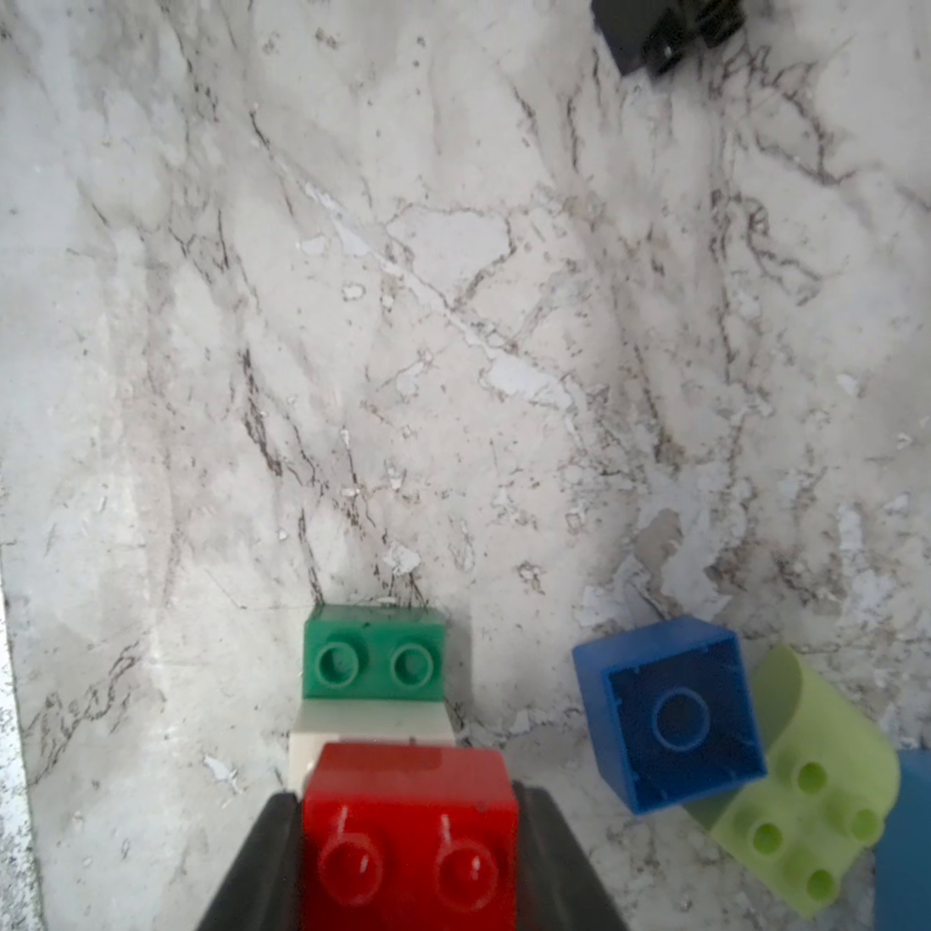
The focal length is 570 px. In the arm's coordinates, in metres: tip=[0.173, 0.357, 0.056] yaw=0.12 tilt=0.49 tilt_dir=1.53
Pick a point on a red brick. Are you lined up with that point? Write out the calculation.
Red brick: at (408, 890)
Where the gripper would land: (396, 830)
Error right in the picture ≈ 0.000 m
Error up in the picture ≈ 0.001 m
Picture right, in the arm's axes = (cos(yaw), sin(yaw)) = (cos(0.12), sin(0.12)) = (0.993, 0.120)
Picture up, in the arm's axes = (-sin(yaw), cos(yaw)) = (-0.120, 0.993)
Move = error right * picture right + error up * picture up = 0.000 * (0.993, 0.120) + 0.001 * (-0.120, 0.993) = (0.000, 0.001) m
Goal = tip + move = (0.173, 0.357) + (0.000, 0.001) = (0.173, 0.358) m
Length of the move = sqrt(0.000^2 + 0.001^2) = 0.001 m
Lined up (within 0.02 m)? 0.001 < 0.02, so yes
